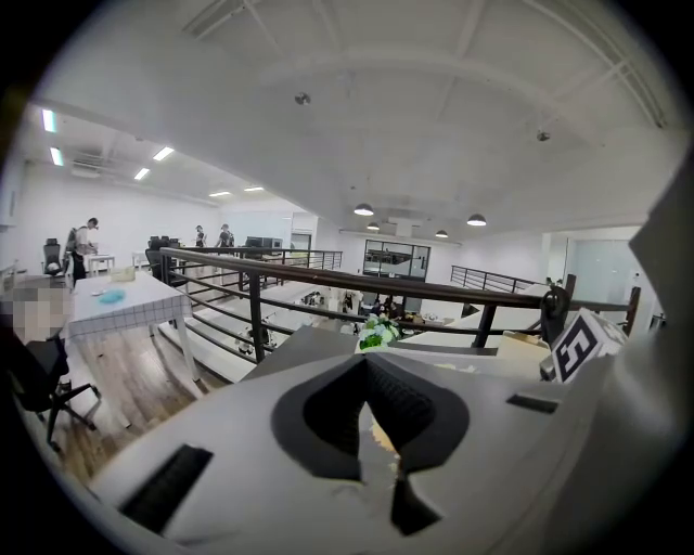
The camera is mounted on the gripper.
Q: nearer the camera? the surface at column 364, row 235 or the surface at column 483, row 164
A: The surface at column 483, row 164.
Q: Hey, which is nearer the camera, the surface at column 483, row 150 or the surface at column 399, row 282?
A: The surface at column 399, row 282.
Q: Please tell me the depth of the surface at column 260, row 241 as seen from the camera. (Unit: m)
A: 3.20 meters.
